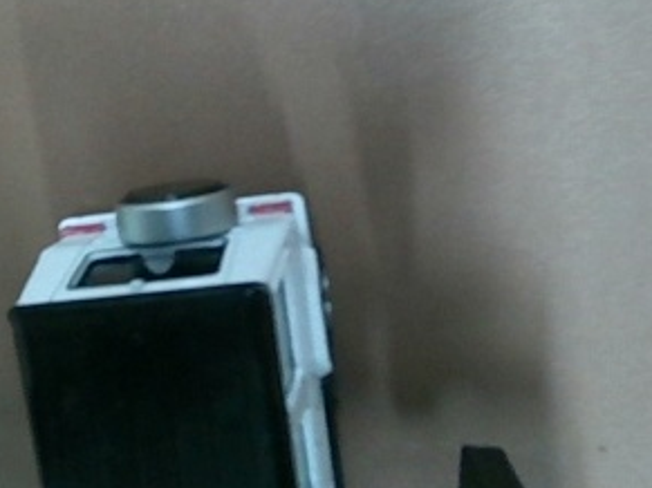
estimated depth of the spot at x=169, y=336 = 0.13 metres
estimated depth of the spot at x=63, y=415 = 0.13 metres
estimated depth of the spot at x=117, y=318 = 0.13 metres
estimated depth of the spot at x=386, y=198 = 0.18 metres
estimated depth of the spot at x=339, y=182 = 0.18 metres
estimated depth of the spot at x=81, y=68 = 0.18 metres
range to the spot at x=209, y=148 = 0.18 metres
